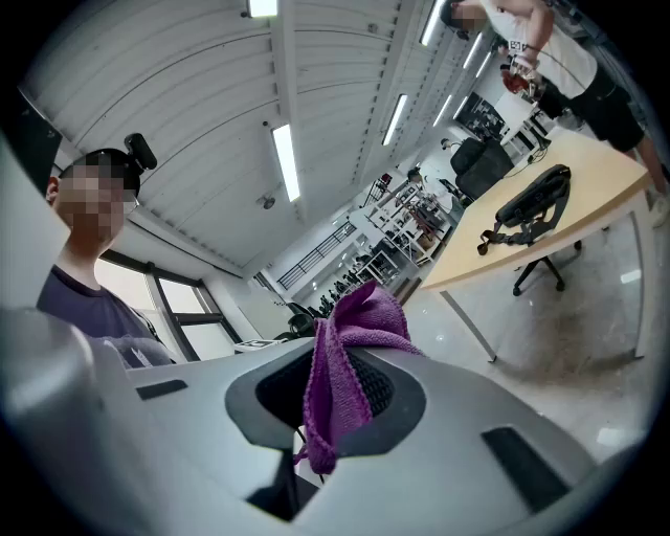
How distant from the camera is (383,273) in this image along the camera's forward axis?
4310mm

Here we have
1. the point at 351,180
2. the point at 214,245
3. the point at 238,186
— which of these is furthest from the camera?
the point at 351,180

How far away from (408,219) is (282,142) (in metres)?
3.37

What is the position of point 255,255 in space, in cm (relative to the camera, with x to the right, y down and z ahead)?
(-175.7, -17.3, 343.5)

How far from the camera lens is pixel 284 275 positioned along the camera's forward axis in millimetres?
4112

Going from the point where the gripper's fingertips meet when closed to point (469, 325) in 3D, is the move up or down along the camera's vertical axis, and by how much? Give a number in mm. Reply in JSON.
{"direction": "down", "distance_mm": 317}

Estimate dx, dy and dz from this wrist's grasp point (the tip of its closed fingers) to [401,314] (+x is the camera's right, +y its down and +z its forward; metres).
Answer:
(0.060, -0.014, 0.006)

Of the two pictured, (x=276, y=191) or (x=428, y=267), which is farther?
(x=428, y=267)

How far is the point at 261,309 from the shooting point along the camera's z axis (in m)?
2.04

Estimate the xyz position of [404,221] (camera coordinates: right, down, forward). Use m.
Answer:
(1.807, -1.052, 3.675)

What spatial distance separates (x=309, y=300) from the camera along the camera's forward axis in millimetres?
4275

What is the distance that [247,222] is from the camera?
8.028 ft

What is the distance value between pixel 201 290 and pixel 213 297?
0.21 meters

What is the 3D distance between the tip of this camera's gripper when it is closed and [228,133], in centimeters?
204.3

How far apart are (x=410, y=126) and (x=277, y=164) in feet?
14.86

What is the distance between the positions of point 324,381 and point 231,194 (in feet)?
7.88

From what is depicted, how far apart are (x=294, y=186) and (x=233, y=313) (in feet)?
6.49

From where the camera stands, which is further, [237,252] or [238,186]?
[237,252]

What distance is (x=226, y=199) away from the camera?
180.7 cm

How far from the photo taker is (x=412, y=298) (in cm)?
267.3

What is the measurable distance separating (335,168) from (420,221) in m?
1.99

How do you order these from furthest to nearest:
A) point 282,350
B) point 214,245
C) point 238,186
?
point 214,245 → point 238,186 → point 282,350

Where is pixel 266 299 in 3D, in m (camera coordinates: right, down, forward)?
(-0.927, 0.515, 2.105)

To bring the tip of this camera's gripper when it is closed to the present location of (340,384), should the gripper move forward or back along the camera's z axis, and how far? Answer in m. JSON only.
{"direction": "back", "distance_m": 0.032}

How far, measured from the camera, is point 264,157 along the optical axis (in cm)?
173.9

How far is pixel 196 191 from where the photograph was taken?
1.37 metres

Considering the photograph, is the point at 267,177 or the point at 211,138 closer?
the point at 211,138
